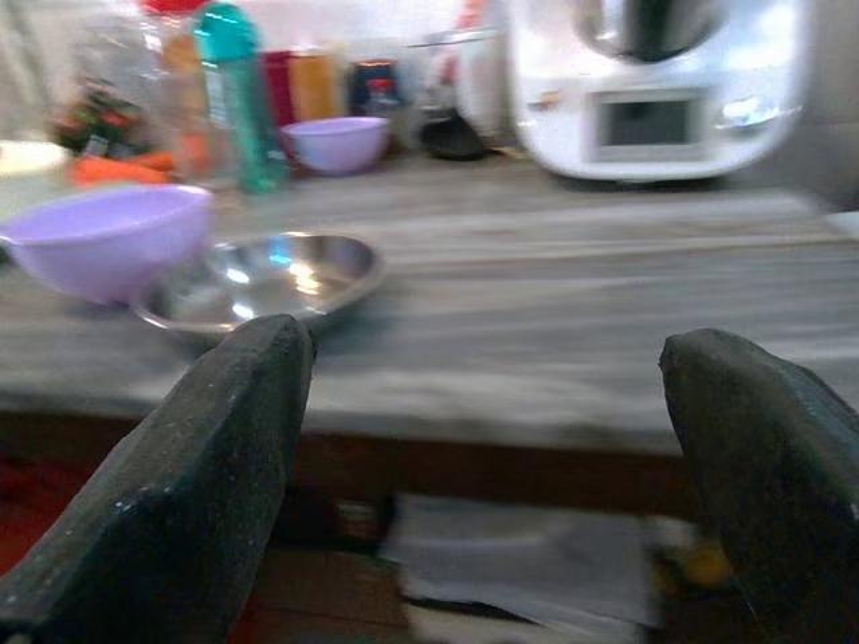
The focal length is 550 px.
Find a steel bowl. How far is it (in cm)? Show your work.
Location: (262, 279)
Edges: (144, 296), (381, 278)
Size in pixels = √((381 − 144)² + (296 − 278)²) = 238 px
Real size ≈ 15.1 cm
Distance = focal length × real size / size in pixels = 550 × 15.1 / 238 = 34.9 cm
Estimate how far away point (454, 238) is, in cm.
47.2
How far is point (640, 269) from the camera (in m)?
0.382
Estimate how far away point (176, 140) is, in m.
0.595
